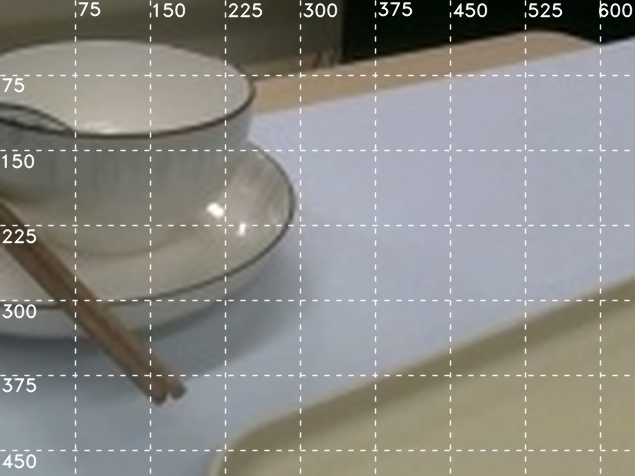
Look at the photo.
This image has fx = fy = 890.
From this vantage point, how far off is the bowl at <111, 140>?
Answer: 29.6cm
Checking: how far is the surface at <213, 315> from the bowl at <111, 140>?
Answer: 8.0cm
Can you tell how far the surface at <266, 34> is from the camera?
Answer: 185.2cm
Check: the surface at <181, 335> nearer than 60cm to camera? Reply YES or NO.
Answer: YES
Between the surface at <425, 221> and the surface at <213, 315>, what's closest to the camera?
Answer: The surface at <213, 315>
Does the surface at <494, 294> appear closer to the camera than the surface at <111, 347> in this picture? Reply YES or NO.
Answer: NO
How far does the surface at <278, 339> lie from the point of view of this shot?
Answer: 32.6cm
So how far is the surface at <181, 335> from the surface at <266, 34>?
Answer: 160.1cm
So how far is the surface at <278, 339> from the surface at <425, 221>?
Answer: 12.1cm
